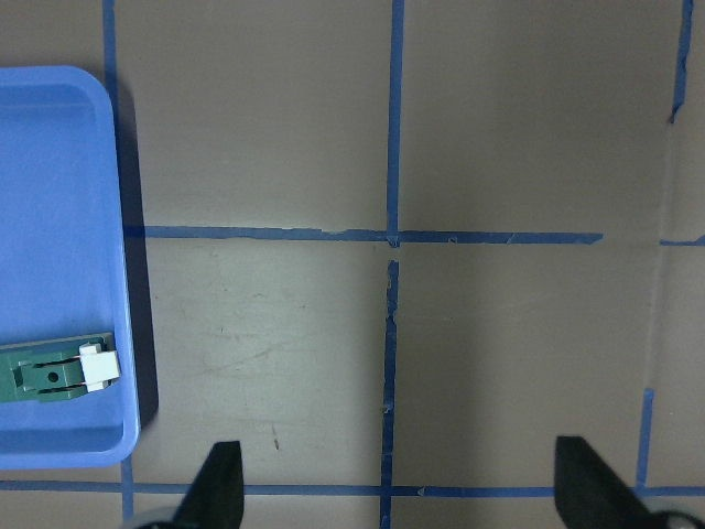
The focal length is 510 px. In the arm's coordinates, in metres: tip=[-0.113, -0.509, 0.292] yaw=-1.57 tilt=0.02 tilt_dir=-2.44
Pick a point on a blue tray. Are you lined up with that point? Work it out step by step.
Blue tray: at (62, 252)
Spot straight below the gripper: (366, 291)
Gap right in the picture ≈ -0.268 m
Gap up in the picture ≈ 0.037 m
Picture right, in the arm's axes = (cos(yaw), sin(yaw)) = (cos(-1.57), sin(-1.57)) = (0.001, -1.000)
Picture up, in the arm's axes = (-sin(yaw), cos(yaw)) = (1.000, 0.001)
Move = gap right × picture right + gap up × picture up = -0.268 × (0.001, -1.000) + 0.037 × (1.000, 0.001) = (0.037, 0.268) m
Target = tip + move = (-0.113, -0.509) + (0.037, 0.268) = (-0.076, -0.241) m
Distance to move = √(0.037² + 0.268²) = 0.271 m
Lined up (within 0.02 m)? 0.271 ≥ 0.02, so no
